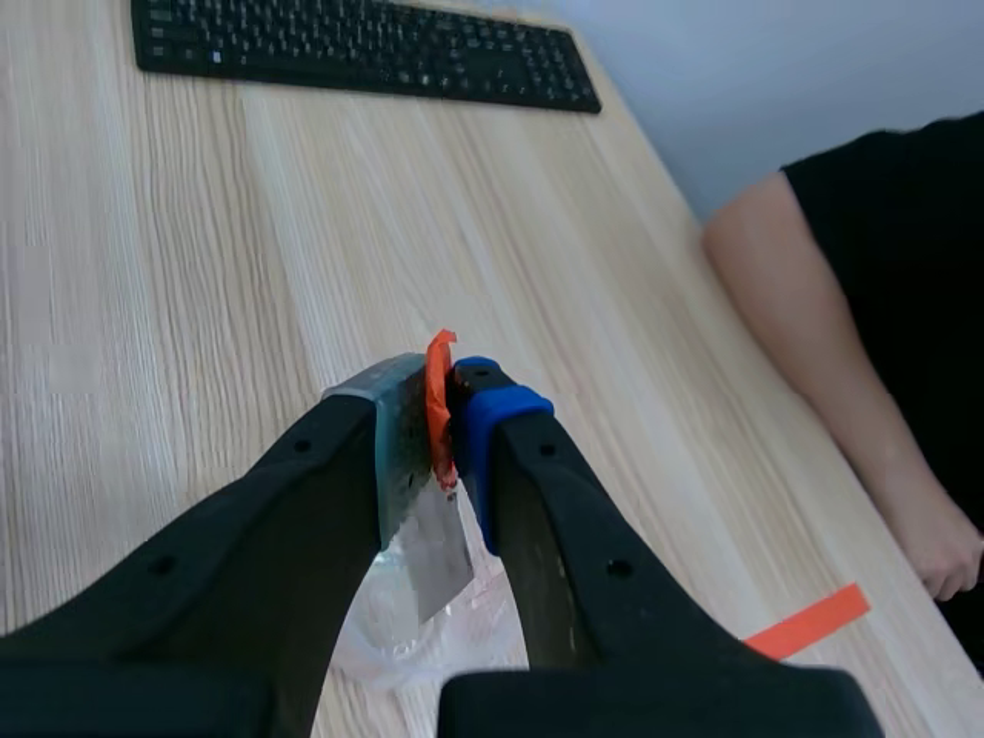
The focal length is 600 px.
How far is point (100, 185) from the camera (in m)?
0.384
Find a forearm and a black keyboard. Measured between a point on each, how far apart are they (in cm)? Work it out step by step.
Forearm: pixel (837, 360), depth ≈ 49.4 cm
Black keyboard: pixel (360, 54), depth ≈ 52.5 cm
Gap in the image plane ≈ 48.3 cm
Depth gap = 52.5 − 49.4 = 3.1 cm
Straight-line distance = √(gap in the image plane² + depth gap²) = √(48.3² + 3.1²) = 48.4 cm
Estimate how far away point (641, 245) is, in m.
0.541
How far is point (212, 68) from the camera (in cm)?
45.9
